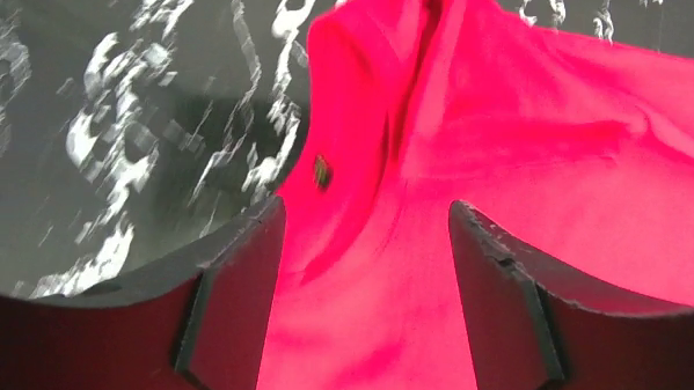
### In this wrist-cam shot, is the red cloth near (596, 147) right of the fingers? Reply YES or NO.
YES

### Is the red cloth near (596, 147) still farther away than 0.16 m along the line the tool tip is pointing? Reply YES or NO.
NO

